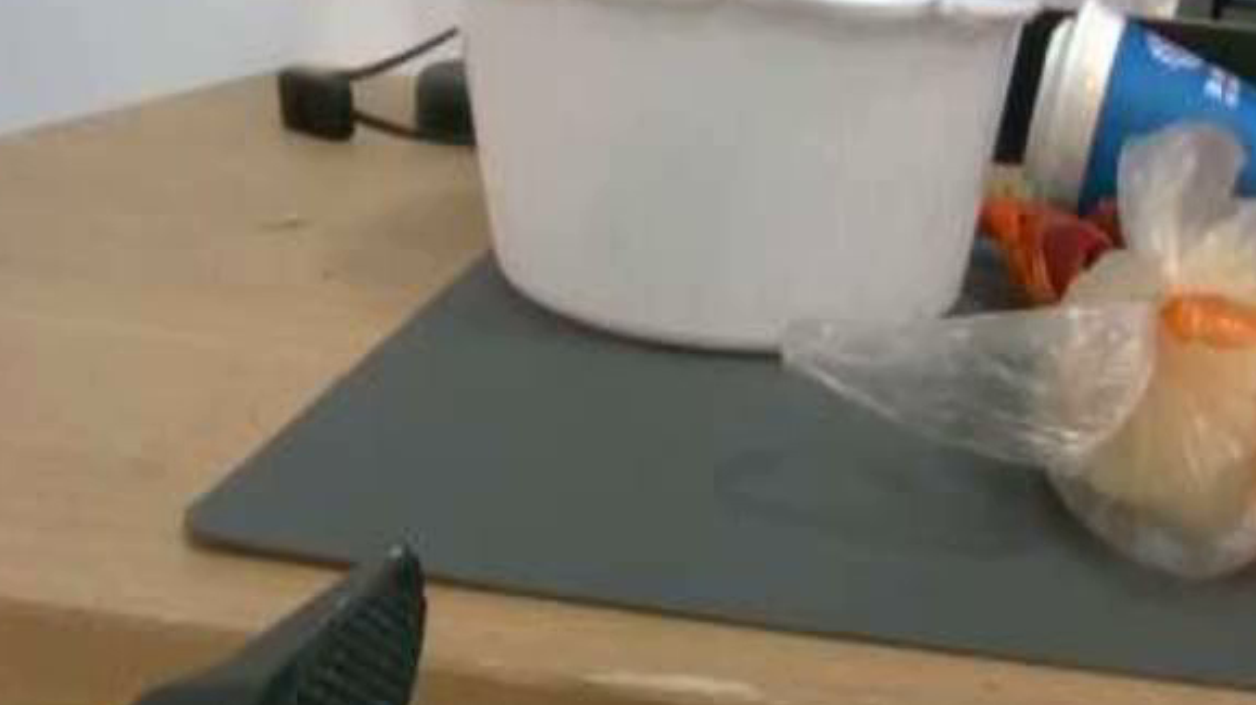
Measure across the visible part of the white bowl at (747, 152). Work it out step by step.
Real span ≈ 17.9 cm
Endpoints: (475, 126), (983, 176)
Span in pixels = sqrt((983 - 475)^2 + (176 - 126)^2) = 510 px
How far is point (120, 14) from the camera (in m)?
0.86
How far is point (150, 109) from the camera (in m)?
0.67
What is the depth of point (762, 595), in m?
0.24
